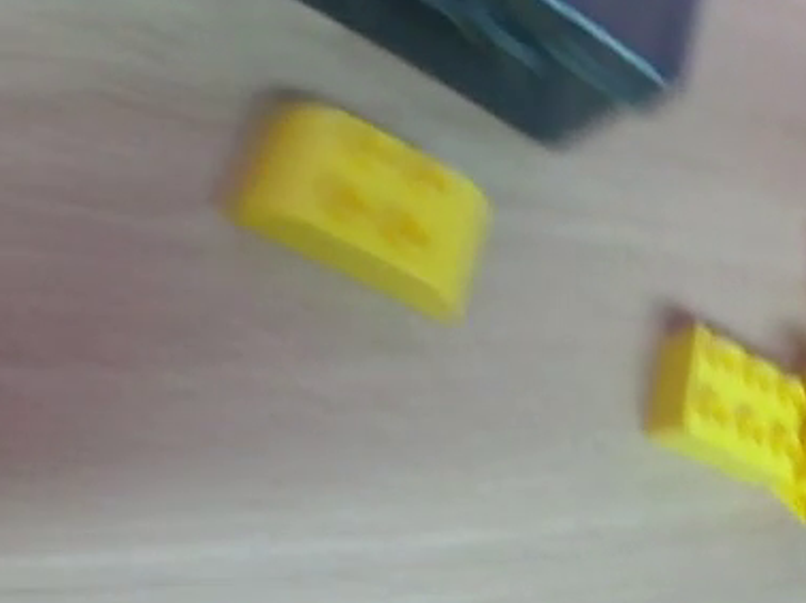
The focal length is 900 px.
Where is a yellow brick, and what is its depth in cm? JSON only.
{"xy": [337, 190], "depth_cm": 20.6}
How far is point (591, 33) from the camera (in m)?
0.195
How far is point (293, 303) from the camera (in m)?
0.219
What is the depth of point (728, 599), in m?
0.260
